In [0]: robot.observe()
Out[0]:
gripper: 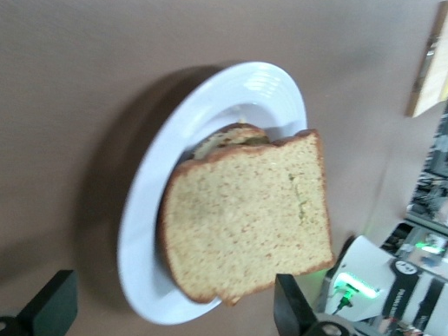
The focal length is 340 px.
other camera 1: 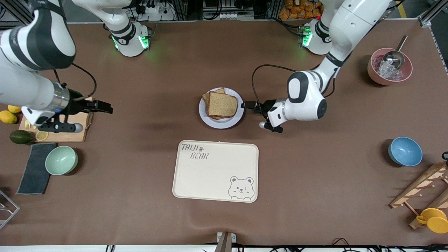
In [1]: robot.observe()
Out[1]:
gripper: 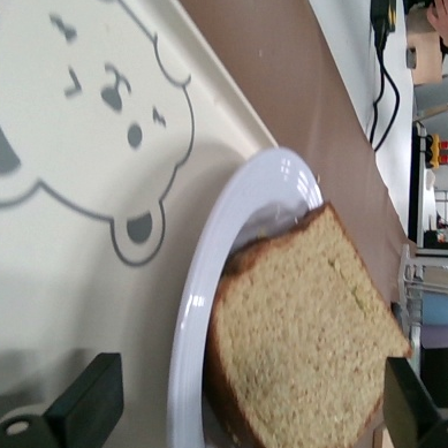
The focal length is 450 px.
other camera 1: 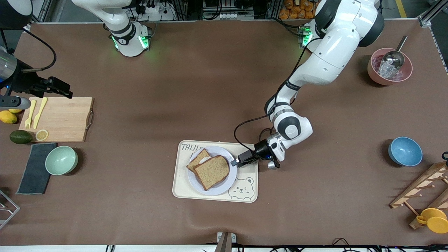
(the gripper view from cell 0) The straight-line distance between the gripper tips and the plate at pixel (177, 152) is 83 mm.
